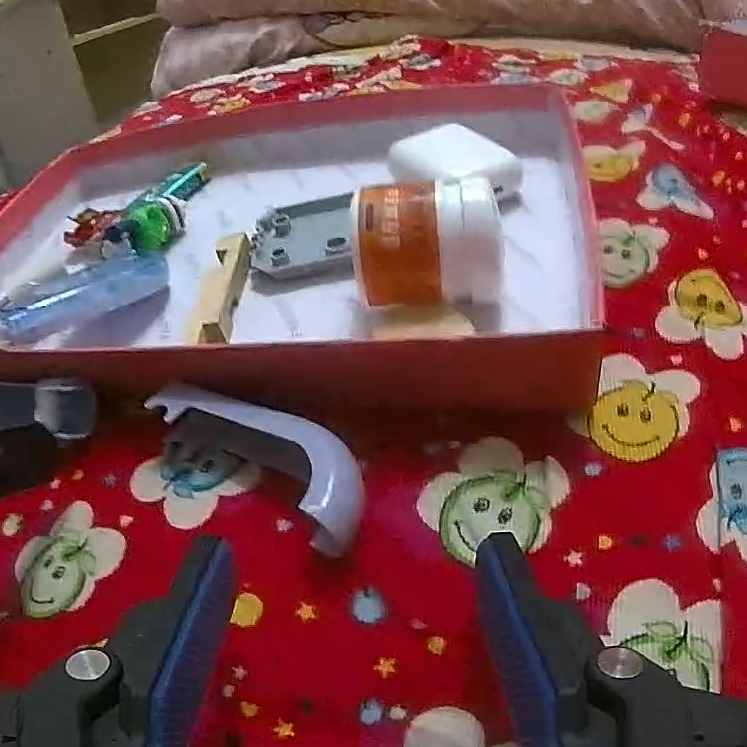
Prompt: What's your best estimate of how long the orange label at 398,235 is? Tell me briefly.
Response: Maybe 3.6 cm.

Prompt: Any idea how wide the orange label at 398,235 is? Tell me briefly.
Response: Close to 2.4 cm.

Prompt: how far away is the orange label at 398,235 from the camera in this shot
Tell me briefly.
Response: 17.1 cm or so.

